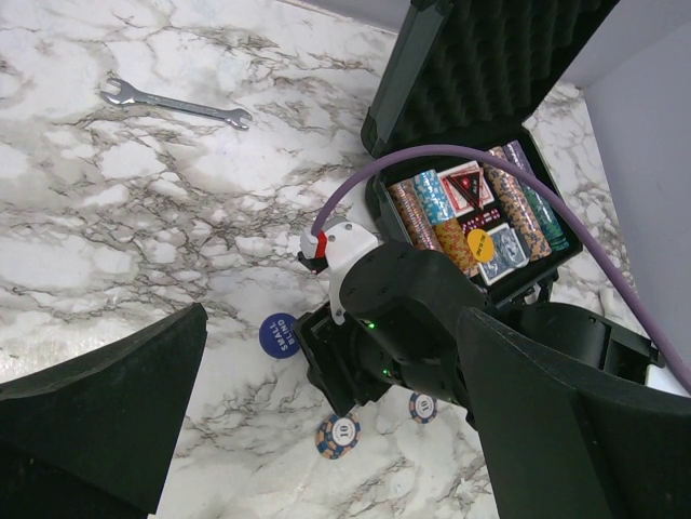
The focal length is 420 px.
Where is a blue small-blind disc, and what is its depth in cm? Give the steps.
Location: (276, 340)
Edges: (275, 314), (281, 358)
Span in pixels = √((281 - 275)² + (358 - 314)²) = 44 px
Actual span ≈ 4.6 cm
Distance = focal length · actual span / span in pixels = 420 · 4.6 / 44 = 43.9 cm
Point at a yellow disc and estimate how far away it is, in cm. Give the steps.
Location: (481, 242)
Edges: (475, 229), (488, 261)
Span in pixels = √((488 - 475)² + (261 - 229)²) = 35 px
Actual span ≈ 4.7 cm
Distance = focal length · actual span / span in pixels = 420 · 4.7 / 35 = 56.4 cm
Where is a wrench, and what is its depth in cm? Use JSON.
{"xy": [127, 96], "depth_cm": 43.2}
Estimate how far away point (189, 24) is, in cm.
48.5
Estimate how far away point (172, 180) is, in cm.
43.3
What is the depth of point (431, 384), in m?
0.28
